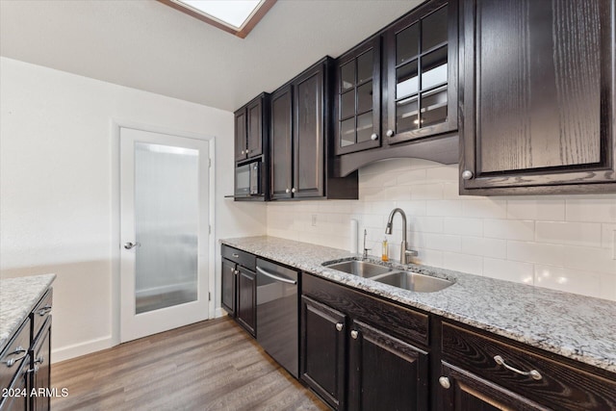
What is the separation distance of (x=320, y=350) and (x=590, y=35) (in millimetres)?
1938

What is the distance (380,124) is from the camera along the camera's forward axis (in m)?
1.68

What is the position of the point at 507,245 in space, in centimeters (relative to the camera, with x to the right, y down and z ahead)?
(109, 22, 144)

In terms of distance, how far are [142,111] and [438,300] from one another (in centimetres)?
303

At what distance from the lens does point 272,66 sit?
2.16 meters

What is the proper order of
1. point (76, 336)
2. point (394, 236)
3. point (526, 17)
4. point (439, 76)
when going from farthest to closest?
point (76, 336) → point (394, 236) → point (439, 76) → point (526, 17)

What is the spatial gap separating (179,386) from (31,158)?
2181 mm

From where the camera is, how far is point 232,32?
165cm

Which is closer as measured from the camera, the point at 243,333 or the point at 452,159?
the point at 452,159

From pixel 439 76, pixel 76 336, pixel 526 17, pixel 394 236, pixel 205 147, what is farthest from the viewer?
pixel 205 147

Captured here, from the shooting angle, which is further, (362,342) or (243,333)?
(243,333)

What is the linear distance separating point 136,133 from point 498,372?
3211 mm

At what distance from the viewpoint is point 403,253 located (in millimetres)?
1812

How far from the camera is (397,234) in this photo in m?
1.97

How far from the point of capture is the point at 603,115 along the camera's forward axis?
2.95ft

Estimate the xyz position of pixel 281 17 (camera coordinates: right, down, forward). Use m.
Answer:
(-0.16, -1.12, 1.58)

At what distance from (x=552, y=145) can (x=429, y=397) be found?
1.14m

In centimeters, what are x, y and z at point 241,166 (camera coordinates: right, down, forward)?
(-78, -45, 308)

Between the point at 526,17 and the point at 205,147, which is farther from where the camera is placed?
the point at 205,147

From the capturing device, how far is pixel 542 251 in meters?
1.33

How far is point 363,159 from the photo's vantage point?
6.01 ft

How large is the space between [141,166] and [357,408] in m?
2.76

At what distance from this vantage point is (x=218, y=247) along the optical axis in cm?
313
